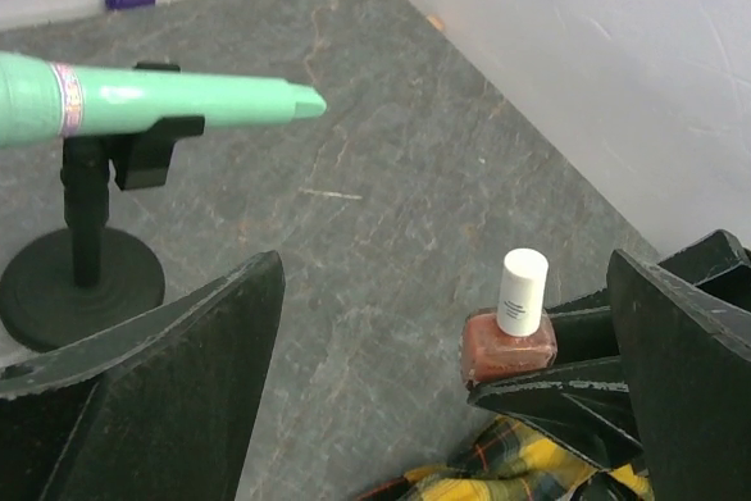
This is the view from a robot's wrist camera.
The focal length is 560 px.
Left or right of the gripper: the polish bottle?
right
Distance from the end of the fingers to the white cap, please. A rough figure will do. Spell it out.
fifty-four millimetres
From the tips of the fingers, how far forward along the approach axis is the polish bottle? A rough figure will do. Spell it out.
nine millimetres
